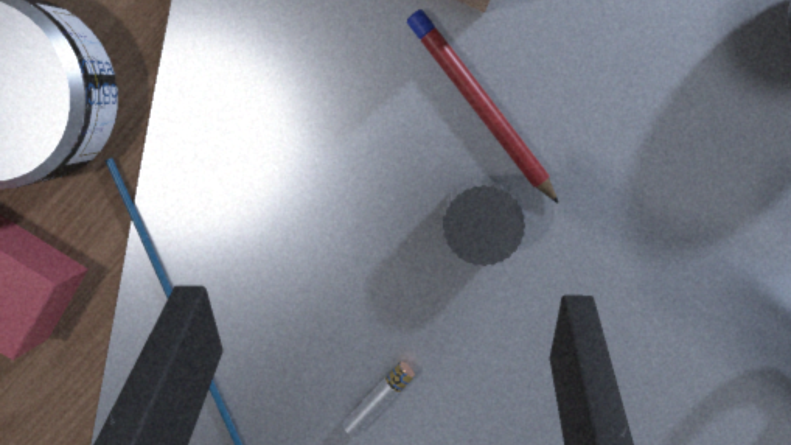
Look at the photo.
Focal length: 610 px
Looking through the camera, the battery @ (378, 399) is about thirty centimetres away.
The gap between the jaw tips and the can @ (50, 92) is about twenty-one centimetres.
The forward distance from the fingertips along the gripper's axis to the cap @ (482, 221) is twelve centimetres.
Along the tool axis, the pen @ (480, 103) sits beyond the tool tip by sixteen centimetres.
